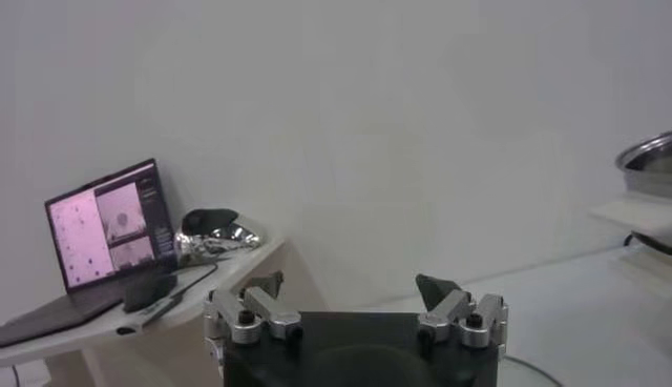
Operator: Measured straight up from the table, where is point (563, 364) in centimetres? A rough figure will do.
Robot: 0 cm
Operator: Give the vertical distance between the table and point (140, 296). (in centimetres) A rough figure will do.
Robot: 23 cm
